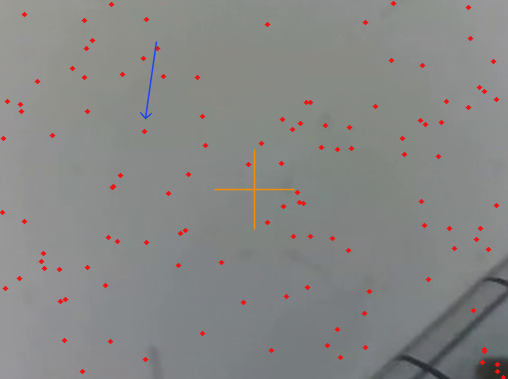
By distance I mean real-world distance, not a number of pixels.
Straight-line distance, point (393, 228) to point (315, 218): four centimetres.
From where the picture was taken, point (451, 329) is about forty centimetres away.
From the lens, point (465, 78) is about thirty-seven centimetres away.
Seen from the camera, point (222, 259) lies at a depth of thirty-three centimetres.
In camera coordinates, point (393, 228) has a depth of thirty-seven centimetres.
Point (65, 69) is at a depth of twenty-seven centimetres.
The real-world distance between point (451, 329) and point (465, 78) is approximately ten centimetres.
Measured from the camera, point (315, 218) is thirty-five centimetres away.
